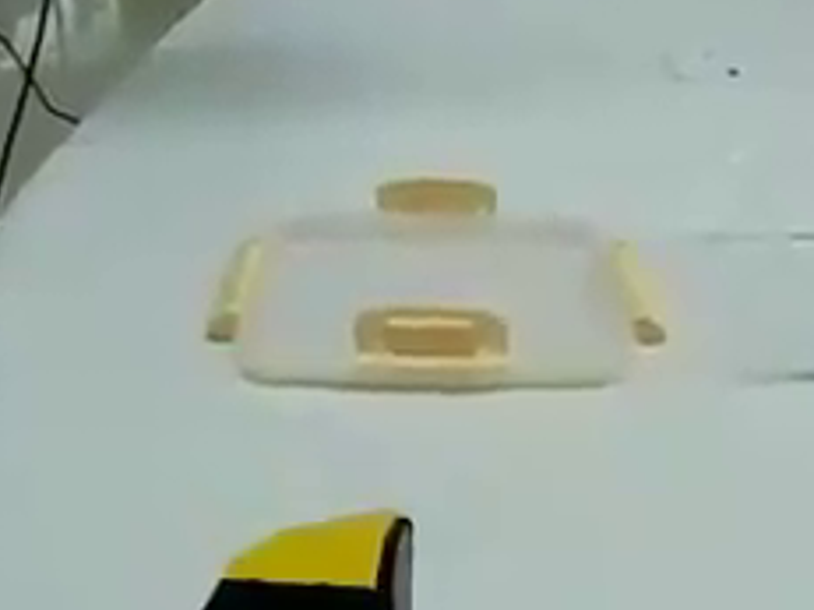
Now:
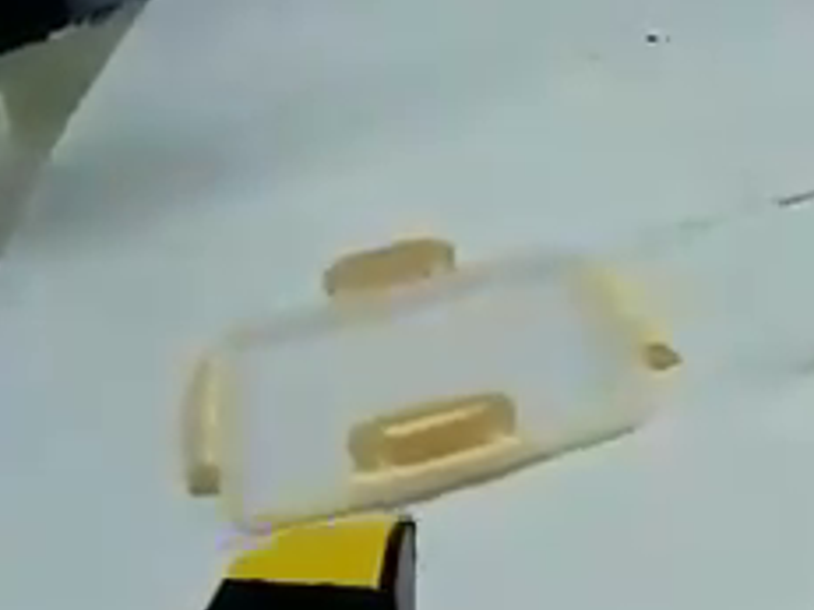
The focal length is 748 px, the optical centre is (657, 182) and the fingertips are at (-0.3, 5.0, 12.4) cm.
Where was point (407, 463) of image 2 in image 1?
[401, 354]
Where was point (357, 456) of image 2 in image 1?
[360, 338]
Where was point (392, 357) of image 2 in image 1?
[416, 271]
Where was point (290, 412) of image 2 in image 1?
[314, 296]
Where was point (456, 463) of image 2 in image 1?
[445, 367]
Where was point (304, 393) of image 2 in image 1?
[331, 282]
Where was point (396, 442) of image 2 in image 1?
[395, 333]
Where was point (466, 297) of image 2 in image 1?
[495, 241]
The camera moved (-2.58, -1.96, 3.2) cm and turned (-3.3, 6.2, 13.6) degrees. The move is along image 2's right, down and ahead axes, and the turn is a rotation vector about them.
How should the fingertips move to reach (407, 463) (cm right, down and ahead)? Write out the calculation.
In image 1: (401, 354)
Lens distortion: too large to triangulate
Estimated depth ≈ 23.2 cm
Right of the camera ≈ -8.5 cm
Down from the camera ≈ 9.6 cm
Offset = (right, down, depth) − fingertips = (-8.5, 9.6, 23.2) − (-0.3, 5.0, 12.4) = (-8.2, 4.6, 10.8) cm
If I closed now, would that point be between the fingertips? no
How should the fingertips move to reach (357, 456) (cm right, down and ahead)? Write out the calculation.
In image 1: (360, 338)
Lens distortion: too large to triangulate
Estimated depth ≈ 22.9 cm
Right of the camera ≈ -10.3 cm
Down from the camera ≈ 9.4 cm
Offset = (right, down, depth) − fingertips = (-10.3, 9.4, 22.9) − (-0.3, 5.0, 12.4) = (-10.0, 4.4, 10.5) cm
If I closed now, would that point be between the fingertips? no
